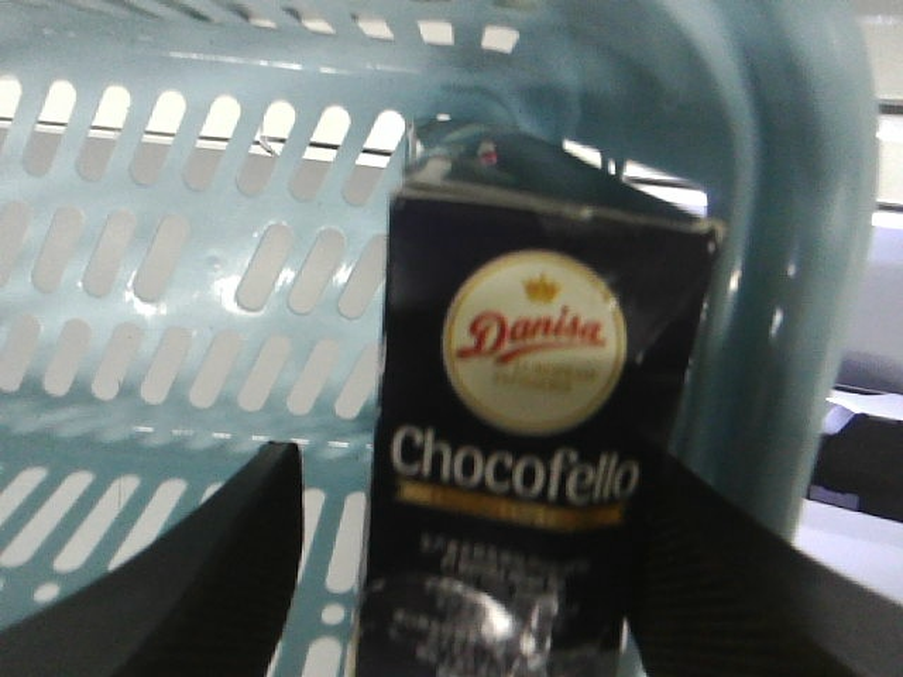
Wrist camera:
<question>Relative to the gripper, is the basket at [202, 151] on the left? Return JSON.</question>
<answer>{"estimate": true}</answer>
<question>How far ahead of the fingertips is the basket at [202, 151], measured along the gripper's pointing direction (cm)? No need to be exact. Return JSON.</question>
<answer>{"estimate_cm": 13}</answer>
